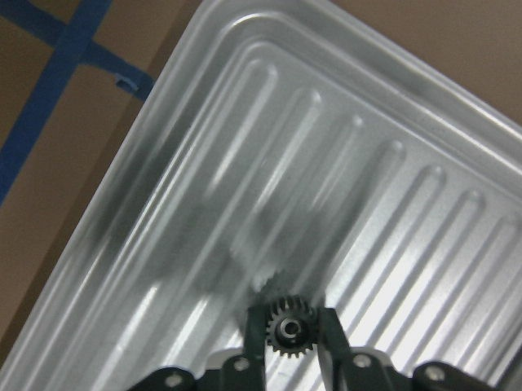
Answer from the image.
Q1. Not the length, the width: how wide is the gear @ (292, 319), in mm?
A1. 19

